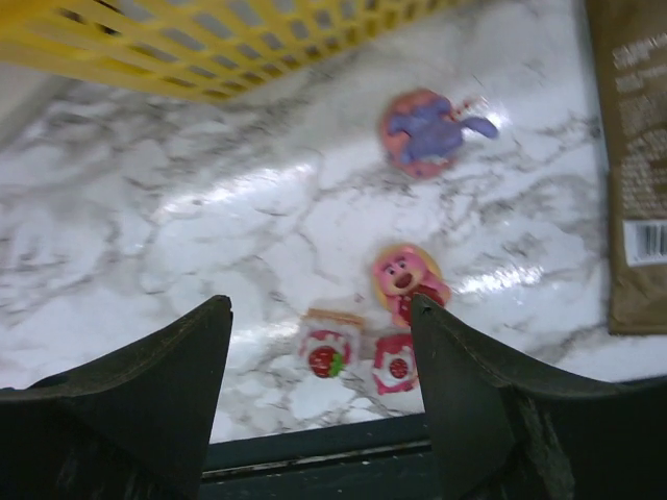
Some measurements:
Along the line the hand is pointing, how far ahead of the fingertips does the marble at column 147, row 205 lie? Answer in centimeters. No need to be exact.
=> 17 cm
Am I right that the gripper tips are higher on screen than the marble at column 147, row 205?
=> no
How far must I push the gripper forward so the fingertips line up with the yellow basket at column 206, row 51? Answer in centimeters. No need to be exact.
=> 13 cm
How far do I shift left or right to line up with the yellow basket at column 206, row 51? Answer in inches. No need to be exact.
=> left 2 in
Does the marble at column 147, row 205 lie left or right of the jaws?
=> left
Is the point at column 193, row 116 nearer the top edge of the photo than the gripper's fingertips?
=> yes
